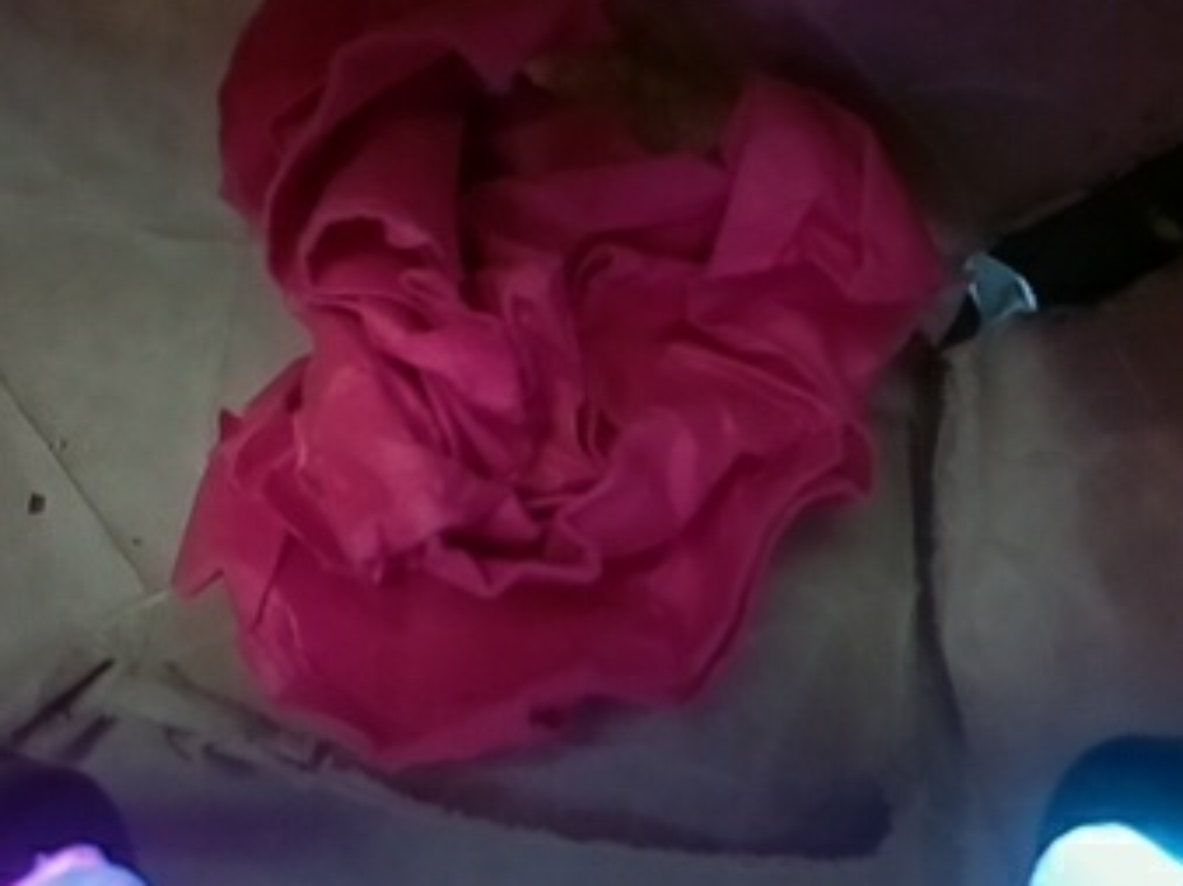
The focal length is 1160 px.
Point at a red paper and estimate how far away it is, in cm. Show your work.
Location: (596, 355)
Edges: (274, 700), (634, 136)
Size in the image = √((634 - 274)² + (700 - 136)²) = 669 px
True size ≈ 5.0 cm
Depth = focal length · true size / size in the image = 1160 · 5.0 / 669 = 8.7 cm
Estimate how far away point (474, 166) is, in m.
0.08
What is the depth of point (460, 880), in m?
0.10
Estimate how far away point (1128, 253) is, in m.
0.09
